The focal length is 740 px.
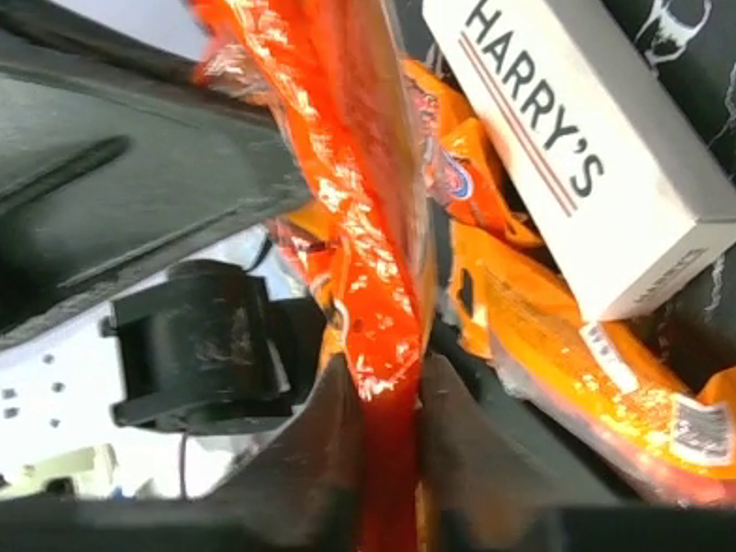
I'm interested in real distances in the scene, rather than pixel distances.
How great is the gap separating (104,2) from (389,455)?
22.57 inches

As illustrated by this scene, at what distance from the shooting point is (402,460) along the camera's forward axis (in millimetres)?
112

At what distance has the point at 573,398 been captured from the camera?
0.27 m

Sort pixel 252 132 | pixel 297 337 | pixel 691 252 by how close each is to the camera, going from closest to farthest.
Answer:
pixel 252 132, pixel 691 252, pixel 297 337

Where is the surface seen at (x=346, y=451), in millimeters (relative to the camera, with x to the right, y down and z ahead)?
(-3, 22, 94)

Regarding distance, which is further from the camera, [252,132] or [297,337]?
[297,337]

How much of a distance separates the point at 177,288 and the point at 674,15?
0.26 meters

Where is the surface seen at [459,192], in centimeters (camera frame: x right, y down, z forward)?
(4.1, -3.7, 32.4)

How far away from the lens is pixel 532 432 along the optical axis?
0.34 metres

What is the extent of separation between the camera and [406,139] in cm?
11.5

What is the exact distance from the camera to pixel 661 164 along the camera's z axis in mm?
225

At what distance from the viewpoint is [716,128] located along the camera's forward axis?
0.790ft

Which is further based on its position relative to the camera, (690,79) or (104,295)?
(690,79)

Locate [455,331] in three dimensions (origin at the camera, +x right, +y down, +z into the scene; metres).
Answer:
(0.046, 0.029, 0.384)

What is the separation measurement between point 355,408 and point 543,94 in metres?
0.19

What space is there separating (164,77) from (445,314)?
0.888 feet

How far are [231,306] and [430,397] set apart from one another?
274 mm

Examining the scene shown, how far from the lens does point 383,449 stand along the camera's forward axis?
4.39 inches

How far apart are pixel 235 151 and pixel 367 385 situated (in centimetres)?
4.5

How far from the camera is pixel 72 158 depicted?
12.8 centimetres

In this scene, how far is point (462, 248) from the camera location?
34.9 centimetres

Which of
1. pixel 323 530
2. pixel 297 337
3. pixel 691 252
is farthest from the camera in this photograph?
pixel 297 337
